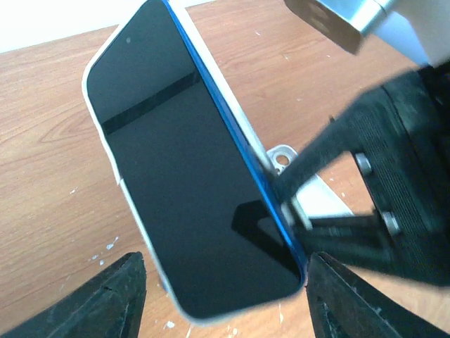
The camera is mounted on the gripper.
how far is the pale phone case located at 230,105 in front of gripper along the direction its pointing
The pale phone case located at 230,105: 50 mm.
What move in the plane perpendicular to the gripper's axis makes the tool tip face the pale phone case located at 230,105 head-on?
Translate 2 mm to the right and 46 mm up.
